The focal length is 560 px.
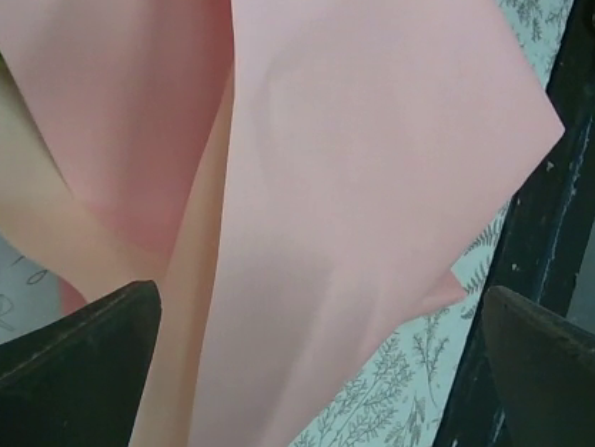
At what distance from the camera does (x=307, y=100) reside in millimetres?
172

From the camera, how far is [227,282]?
15.9 cm

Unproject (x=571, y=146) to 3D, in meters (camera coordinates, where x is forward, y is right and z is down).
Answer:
(0.475, 0.239, -0.067)

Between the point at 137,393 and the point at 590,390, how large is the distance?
100 millimetres

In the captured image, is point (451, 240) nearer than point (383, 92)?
No

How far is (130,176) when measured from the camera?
0.23 meters

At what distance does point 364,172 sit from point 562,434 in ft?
0.35

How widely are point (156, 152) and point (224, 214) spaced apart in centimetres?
7.9

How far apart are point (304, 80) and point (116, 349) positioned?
95 millimetres

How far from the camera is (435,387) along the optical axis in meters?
0.40

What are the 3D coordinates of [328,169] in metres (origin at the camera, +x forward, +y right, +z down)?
(0.176, 0.010, -0.017)

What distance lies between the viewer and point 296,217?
168mm

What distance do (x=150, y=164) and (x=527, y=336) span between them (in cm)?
15.9

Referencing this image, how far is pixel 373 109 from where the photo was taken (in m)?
0.19

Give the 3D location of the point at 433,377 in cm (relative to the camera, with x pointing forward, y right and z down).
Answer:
(39.4, 9.7, 11.0)

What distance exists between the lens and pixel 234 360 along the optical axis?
0.16 metres

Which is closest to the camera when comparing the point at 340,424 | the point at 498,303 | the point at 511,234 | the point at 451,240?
the point at 498,303

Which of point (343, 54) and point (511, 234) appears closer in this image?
point (343, 54)

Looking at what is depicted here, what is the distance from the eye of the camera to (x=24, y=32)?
20.5 cm

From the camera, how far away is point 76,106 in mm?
217

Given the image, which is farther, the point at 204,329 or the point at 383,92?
the point at 383,92

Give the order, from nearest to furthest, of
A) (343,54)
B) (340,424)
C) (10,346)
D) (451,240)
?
(10,346), (343,54), (451,240), (340,424)
